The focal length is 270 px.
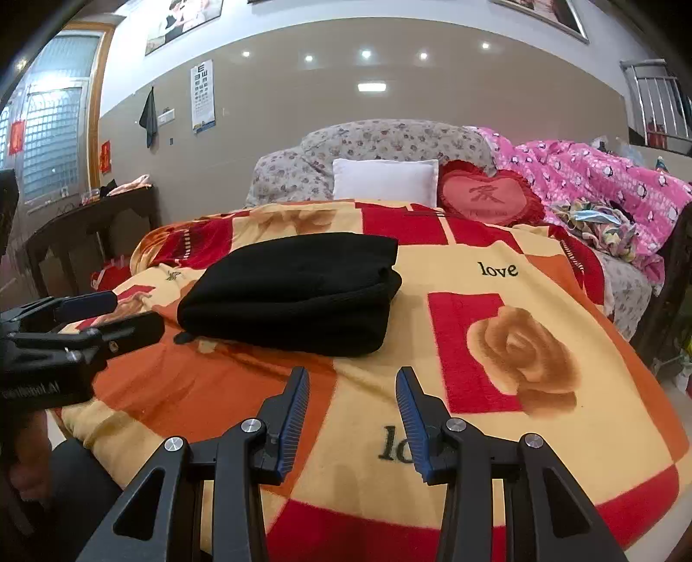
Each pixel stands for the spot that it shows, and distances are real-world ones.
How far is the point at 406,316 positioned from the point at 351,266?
0.073 m

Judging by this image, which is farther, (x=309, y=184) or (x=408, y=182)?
(x=309, y=184)

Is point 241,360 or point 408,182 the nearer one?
point 241,360

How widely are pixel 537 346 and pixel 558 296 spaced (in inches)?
3.40

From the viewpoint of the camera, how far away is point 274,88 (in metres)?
1.077

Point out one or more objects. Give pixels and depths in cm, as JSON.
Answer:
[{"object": "black pants", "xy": [294, 294], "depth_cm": 20.6}, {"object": "bed", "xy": [476, 346], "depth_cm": 21.0}]

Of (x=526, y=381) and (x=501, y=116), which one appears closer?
(x=526, y=381)

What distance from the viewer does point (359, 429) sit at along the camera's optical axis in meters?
0.148

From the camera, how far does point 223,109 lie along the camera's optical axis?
44.88 inches

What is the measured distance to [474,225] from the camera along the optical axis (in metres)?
0.384

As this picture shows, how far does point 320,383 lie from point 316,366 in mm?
18

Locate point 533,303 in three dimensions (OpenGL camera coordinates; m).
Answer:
(0.207, 0.003, -0.247)

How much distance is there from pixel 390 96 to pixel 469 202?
0.781 metres

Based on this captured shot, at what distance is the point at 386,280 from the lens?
213mm

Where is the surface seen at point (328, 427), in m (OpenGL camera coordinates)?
(-0.012, -0.074, -0.150)

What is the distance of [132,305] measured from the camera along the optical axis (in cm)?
30.6

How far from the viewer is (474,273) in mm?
302

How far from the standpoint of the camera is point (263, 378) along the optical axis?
0.611 feet
